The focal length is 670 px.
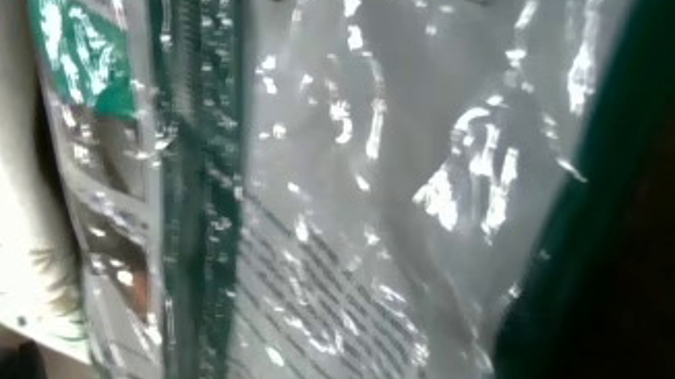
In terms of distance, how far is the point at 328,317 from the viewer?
0.107 metres

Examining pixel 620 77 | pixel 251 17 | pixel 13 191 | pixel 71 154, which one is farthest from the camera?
pixel 13 191

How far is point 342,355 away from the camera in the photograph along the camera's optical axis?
0.108 m

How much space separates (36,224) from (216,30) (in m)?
0.120

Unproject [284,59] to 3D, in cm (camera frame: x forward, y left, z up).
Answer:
(9.1, 0.7, 1.8)

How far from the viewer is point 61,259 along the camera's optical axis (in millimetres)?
201

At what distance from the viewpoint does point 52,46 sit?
0.428 feet

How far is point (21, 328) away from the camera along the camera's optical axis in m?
0.231

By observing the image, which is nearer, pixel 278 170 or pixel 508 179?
pixel 508 179

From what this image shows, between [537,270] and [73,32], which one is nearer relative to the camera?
[537,270]

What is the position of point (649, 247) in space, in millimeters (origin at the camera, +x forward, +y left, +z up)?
(81, -35, -6)

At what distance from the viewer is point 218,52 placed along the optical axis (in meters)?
0.098

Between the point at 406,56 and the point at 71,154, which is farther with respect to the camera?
the point at 71,154

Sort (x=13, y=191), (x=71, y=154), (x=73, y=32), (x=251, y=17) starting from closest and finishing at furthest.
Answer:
(x=251, y=17), (x=73, y=32), (x=71, y=154), (x=13, y=191)

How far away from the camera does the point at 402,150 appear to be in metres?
0.084

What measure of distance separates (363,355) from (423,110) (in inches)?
1.67

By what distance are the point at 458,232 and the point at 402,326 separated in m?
0.020

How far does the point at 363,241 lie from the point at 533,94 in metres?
0.033

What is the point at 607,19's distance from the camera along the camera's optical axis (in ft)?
0.212

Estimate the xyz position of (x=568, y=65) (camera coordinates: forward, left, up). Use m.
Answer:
(0.068, -0.022, 0.012)

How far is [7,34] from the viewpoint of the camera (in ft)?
0.496

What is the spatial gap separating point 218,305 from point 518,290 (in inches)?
2.52
